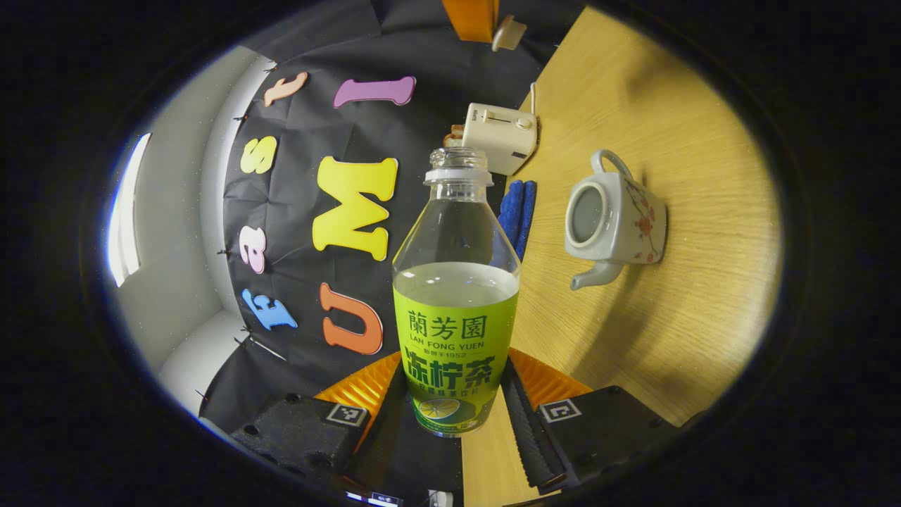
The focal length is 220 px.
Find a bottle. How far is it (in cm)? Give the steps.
Pixel: (455, 265)
Opposite edges: (393, 291), (517, 291)
Span in the image = 517 - 393 = 124 px
Physical span ≈ 5.5 cm
Depth = focal length × physical span / span in the image = 220 × 5.5 / 124 = 9.8 cm
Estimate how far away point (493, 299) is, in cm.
9.1
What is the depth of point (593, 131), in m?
0.20
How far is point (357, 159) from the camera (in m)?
0.58
